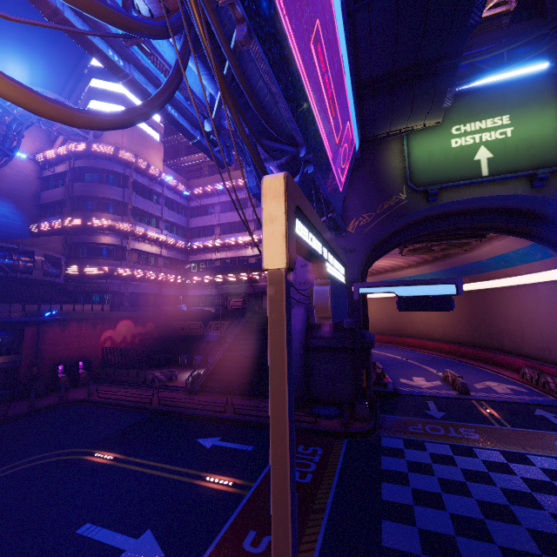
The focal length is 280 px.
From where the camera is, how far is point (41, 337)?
832 inches

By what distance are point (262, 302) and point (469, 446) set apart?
985 inches

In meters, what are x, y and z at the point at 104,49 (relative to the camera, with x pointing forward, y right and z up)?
(5.10, -3.18, 4.20)

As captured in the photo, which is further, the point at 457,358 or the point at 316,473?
the point at 457,358

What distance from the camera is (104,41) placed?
5.14m

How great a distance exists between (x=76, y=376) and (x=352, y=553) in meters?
24.5

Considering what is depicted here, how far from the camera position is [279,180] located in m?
2.77

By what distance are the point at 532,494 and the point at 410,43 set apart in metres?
16.1

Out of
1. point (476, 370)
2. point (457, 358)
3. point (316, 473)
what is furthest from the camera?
point (457, 358)

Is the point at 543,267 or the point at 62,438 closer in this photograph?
the point at 62,438

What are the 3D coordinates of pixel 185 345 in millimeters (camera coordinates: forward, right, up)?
(31844, -10598, -7712)

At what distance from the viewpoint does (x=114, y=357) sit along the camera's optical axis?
961 inches

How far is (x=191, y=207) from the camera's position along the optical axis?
3922 centimetres

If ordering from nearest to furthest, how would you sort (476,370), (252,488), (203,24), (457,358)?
(203,24)
(252,488)
(476,370)
(457,358)

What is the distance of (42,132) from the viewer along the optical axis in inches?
1196

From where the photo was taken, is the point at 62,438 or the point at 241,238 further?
the point at 241,238

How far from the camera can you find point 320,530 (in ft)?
25.1

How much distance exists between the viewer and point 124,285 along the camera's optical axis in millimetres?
28328

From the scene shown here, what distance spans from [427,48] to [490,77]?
764cm

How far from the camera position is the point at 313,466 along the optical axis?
1073 centimetres

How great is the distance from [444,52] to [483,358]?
2901 cm

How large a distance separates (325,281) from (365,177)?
51.5 feet

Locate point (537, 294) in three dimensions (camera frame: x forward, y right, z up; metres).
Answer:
(22.59, 21.01, -1.31)
